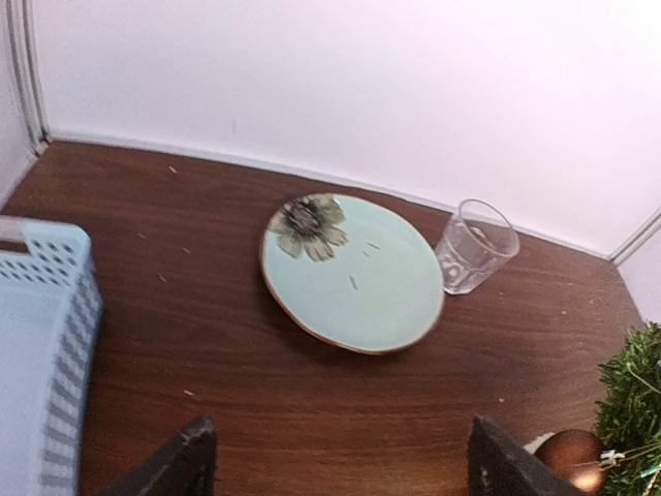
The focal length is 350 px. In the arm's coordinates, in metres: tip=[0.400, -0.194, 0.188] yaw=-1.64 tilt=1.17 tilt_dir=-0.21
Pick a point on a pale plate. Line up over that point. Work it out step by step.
Pale plate: at (379, 312)
Going straight down, the gripper lands at: (265, 479)
Gap right in the picture ≈ 0.094 m
Gap up in the picture ≈ 0.164 m
Picture right, in the arm's axes = (cos(yaw), sin(yaw)) = (cos(-1.64), sin(-1.64)) = (-0.069, -0.998)
Picture up, in the arm's axes = (-sin(yaw), cos(yaw)) = (0.998, -0.069)
Move = gap right * picture right + gap up * picture up = 0.094 * (-0.069, -0.998) + 0.164 * (0.998, -0.069) = (0.157, -0.105) m
New position = tip + move = (0.400, -0.194) + (0.157, -0.105) = (0.557, -0.299) m
Length of the move = sqrt(0.157^2 + (-0.105)^2) = 0.189 m
Lined up to begin with (within 0.02 m)? 0.189 >= 0.02, so no
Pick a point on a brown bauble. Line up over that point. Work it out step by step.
Brown bauble: at (572, 452)
Going straight down, the gripper lands at: (265, 479)
Gap right in the picture ≈ 0.139 m
Gap up in the picture ≈ -0.007 m (measured parallel to the ground, though from here the point appears above the landing spot)
Picture right, in the arm's axes = (cos(yaw), sin(yaw)) = (cos(-1.64), sin(-1.64)) = (-0.069, -0.998)
Picture up, in the arm's axes = (-sin(yaw), cos(yaw)) = (0.998, -0.069)
Move = gap right * picture right + gap up * picture up = 0.139 * (-0.069, -0.998) + (-0.007) * (0.998, -0.069) = (-0.017, -0.138) m
New position = tip + move = (0.400, -0.194) + (-0.017, -0.138) = (0.383, -0.332) m
Length of the move = sqrt((-0.017)^2 + (-0.138)^2) = 0.139 m
Lined up to begin with (within 0.02 m)? 0.139 >= 0.02, so no
